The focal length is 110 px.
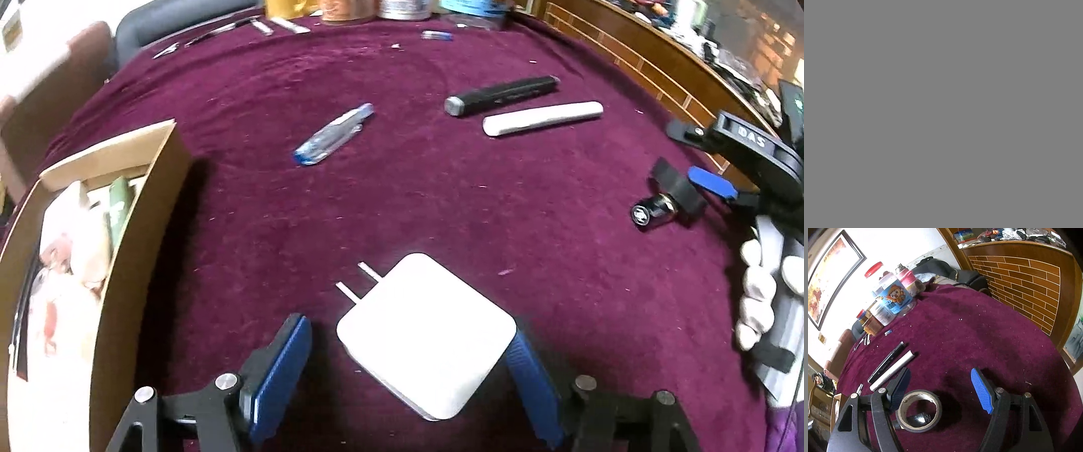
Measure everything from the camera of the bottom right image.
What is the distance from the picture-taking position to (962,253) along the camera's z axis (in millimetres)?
909

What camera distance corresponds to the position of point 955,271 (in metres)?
1.09

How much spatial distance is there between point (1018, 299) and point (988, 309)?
0.71m

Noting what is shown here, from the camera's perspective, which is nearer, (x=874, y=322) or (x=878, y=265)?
(x=878, y=265)

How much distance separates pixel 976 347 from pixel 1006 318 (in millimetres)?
62

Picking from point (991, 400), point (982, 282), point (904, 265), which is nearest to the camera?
point (991, 400)

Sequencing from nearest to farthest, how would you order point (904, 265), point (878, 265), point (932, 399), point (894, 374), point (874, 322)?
point (932, 399)
point (894, 374)
point (878, 265)
point (874, 322)
point (904, 265)

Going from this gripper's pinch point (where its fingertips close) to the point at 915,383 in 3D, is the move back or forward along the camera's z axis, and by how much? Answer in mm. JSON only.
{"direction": "forward", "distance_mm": 26}

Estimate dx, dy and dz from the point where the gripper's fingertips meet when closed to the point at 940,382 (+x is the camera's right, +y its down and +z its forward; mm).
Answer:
(-1, 20, 8)

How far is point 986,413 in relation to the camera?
0.276 ft

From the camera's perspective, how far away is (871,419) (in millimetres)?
142

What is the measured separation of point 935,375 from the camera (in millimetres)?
148

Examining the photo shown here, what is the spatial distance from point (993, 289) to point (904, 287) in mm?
856

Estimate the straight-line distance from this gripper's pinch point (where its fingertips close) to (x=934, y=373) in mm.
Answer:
27

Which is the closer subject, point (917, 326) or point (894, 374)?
point (894, 374)

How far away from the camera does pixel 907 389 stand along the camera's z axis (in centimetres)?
15.6

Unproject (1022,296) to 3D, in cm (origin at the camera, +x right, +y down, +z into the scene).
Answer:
(57.8, -30.9, 53.1)

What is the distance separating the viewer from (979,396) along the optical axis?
8.4 cm

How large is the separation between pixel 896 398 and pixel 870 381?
199mm

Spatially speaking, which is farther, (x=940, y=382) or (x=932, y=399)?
(x=940, y=382)

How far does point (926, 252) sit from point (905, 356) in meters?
1.63

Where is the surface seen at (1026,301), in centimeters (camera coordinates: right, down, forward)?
(60.2, -27.2, 51.7)

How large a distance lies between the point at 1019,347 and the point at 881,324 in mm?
483

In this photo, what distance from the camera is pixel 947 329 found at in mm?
197

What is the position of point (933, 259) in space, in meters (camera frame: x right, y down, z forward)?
(-0.095, -1.107, 1.128)

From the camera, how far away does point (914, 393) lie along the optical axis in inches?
4.61

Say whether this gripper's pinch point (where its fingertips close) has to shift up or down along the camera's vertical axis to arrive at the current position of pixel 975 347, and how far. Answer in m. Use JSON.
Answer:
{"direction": "up", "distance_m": 0.027}
